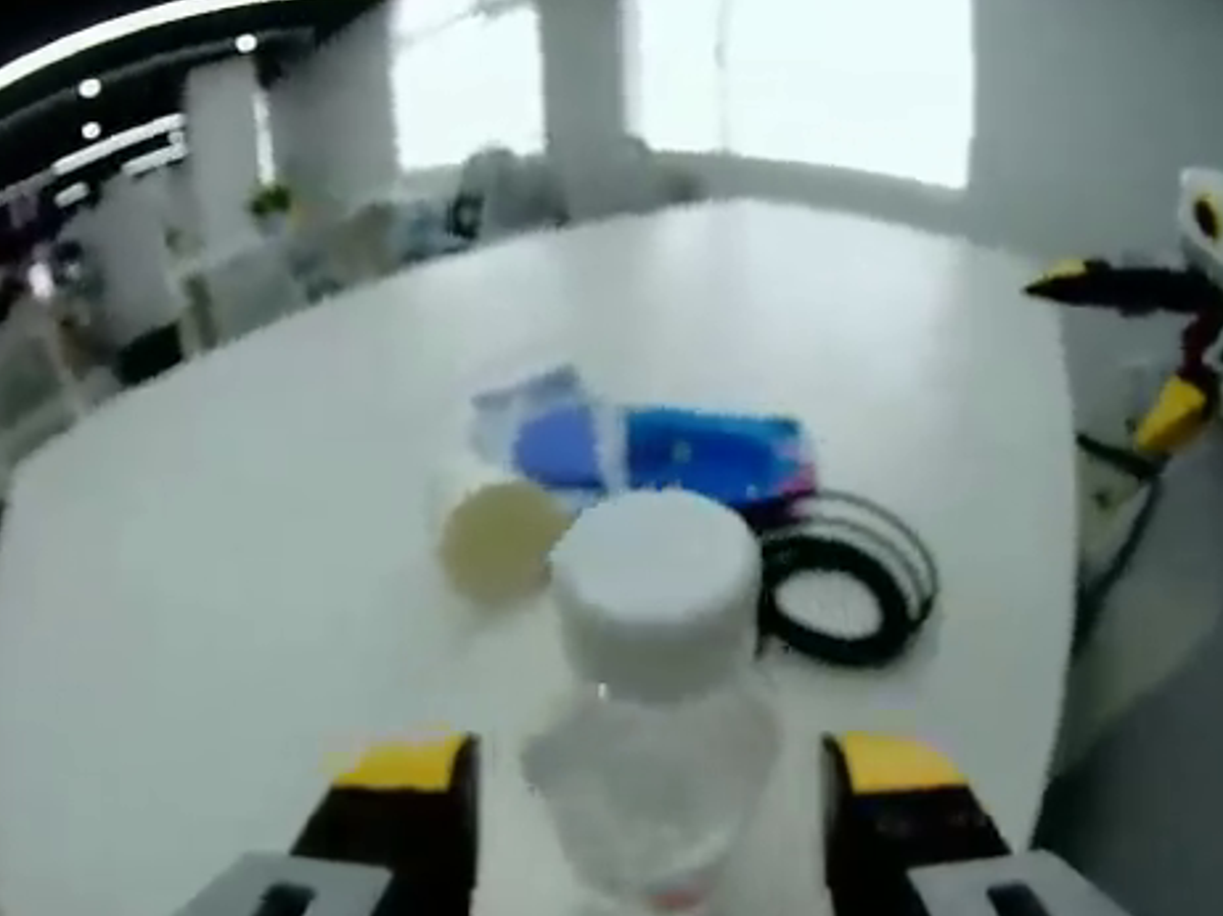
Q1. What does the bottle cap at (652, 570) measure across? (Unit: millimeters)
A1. 30 mm.

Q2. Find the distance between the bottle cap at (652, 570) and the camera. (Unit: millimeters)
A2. 81 mm.

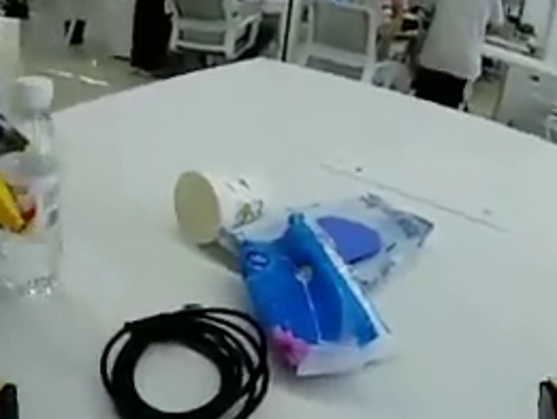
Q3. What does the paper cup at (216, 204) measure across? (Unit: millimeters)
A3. 86 mm.

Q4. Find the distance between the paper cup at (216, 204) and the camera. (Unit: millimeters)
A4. 414 mm.

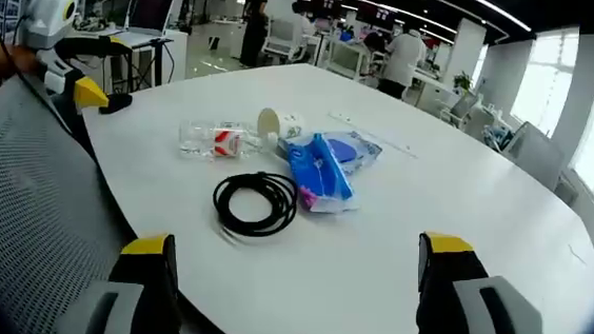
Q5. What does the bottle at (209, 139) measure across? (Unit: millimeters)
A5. 58 mm.

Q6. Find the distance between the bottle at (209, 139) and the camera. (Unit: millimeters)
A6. 354 mm.

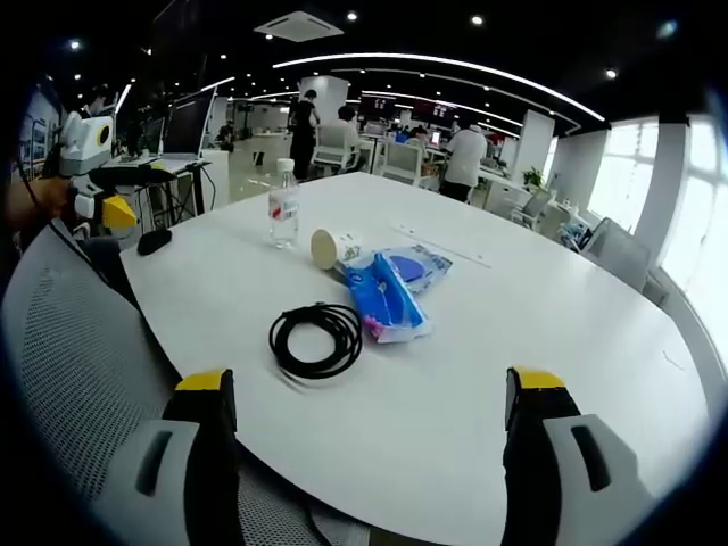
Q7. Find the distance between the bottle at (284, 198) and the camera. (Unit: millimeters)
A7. 415 mm.

